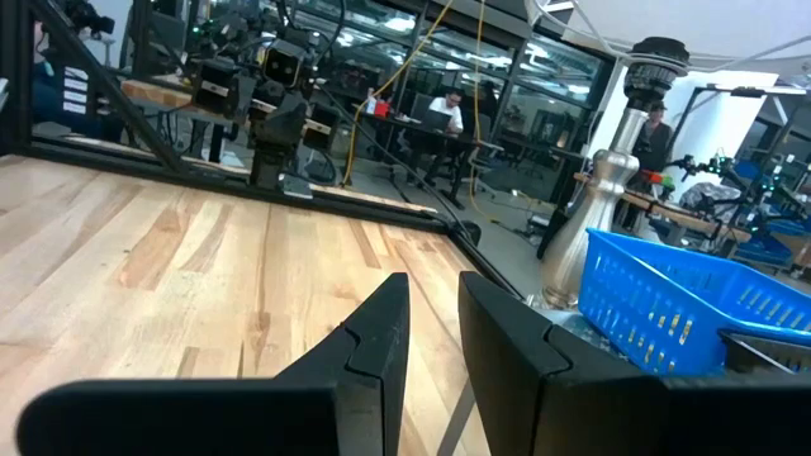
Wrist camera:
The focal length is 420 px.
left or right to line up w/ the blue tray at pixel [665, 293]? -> right
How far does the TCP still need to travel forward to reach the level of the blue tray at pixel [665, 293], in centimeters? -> 9.7
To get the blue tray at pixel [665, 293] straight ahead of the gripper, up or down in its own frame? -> down
